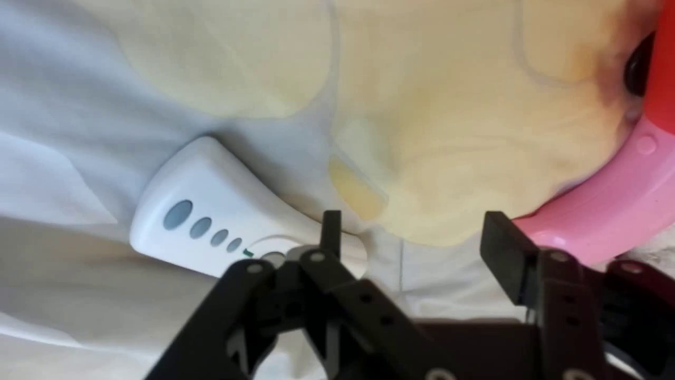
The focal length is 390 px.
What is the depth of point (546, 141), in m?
0.226
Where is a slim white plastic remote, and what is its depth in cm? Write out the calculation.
Location: (232, 208)
Opposite edges: (188, 268), (259, 180)
Apparent size = sqrt((259 - 188)^2 + (268 - 180)^2) = 113 px
Physical size: about 5.5 cm
Depth = focal length * physical size / apparent size = 390 * 5.5 / 113 = 19.0 cm
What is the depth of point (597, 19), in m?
0.184
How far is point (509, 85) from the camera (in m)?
0.199
